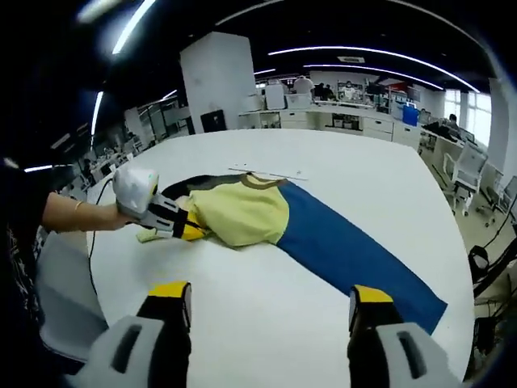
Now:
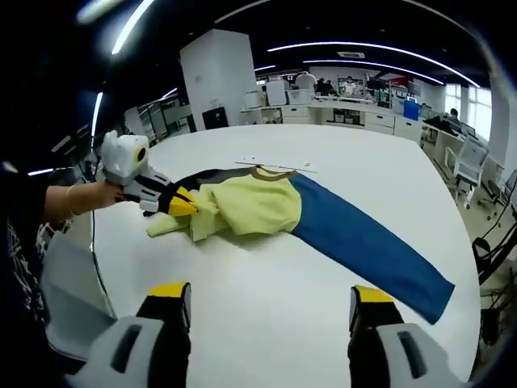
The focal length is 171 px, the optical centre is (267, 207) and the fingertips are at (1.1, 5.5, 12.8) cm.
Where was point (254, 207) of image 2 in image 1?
[242, 216]
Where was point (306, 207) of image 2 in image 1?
[293, 217]
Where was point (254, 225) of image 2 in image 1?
[241, 235]
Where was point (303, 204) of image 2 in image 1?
[290, 214]
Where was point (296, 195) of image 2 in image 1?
[284, 204]
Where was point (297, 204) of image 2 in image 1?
[285, 214]
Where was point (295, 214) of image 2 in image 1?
[281, 224]
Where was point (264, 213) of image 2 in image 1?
[251, 223]
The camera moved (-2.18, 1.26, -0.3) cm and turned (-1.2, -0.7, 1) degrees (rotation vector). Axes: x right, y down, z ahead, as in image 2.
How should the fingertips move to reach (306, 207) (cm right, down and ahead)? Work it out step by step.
Same point in image 1: (293, 217)
Lens distortion: small
Corrected for the turn = (293, 217) rotated by (1.2, 0.7, -1) degrees = (295, 213)
Disparity in x = 295 − 306 = -11 px
Pixels from centre = 295 − 267 = 28 px
Depth = (focal length × move right − pixels from centre × move ahead) ÷ disparity = (171 × (-2.18) − 28 × (-0.3)) ÷ (-11) = (-372.78 − (-8.4)) ÷ (-11) = -364.38 ÷ (-11) = 33.1 cm
Right of the camera ≈ 7.8 cm
Down from the camera ≈ -0.1 cm
Offset = (right, down, depth) − fingertips = (7.8, -0.1, 33.1) − (1.1, 5.5, 12.8) = (6.7, -5.6, 20.3) cm
Would the fingertips close on that exact spot? no
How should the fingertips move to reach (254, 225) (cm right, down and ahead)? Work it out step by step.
Same point in image 1: (241, 235)
Lens distortion: too large to triangulate
Depth by eye ≈ 29.2 cm
Right of the camera = (x − centre x) × depth ÷ focal length = (254 − 267) × 29.2 ÷ 171 = -2.2 cm
Down from the camera = (y − centre y) × depth ÷ focal length = (225 − 207) × 29.2 ÷ 171 = 3.1 cm
Offset = (right, down, depth) − fingertips = (-2.2, 3.1, 29.2) − (1.1, 5.5, 12.8) = (-3.3, -2.4, 16.4) cm
Would the fingertips close on that exact spot? no
